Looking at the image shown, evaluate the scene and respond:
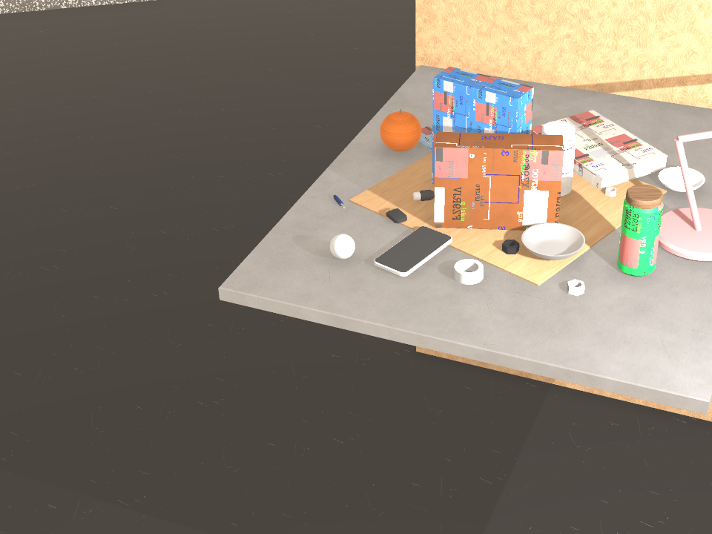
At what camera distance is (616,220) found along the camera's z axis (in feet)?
7.004

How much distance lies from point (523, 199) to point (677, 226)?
27.0 cm

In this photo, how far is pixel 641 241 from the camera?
1948mm

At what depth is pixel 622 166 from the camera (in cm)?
224.2

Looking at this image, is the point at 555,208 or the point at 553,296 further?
the point at 555,208

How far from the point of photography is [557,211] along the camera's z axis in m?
2.086

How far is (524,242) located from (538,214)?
81mm

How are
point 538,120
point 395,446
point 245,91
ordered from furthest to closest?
point 245,91 → point 395,446 → point 538,120

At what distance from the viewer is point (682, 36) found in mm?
2438

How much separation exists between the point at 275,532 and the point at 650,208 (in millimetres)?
1183

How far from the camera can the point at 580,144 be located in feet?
7.609

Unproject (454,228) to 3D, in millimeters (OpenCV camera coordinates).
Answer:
(173, -69, 2128)

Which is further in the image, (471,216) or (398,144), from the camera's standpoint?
(398,144)

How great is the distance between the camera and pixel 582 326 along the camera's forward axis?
188.3 cm

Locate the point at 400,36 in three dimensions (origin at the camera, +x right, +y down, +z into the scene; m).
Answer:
(0.179, -0.934, 4.900)

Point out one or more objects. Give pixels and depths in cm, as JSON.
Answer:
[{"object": "bowl", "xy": [553, 240], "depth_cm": 207.9}, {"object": "plug", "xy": [423, 195], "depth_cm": 219.7}]

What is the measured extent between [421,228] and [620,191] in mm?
390

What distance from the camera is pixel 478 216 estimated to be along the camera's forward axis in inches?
83.03
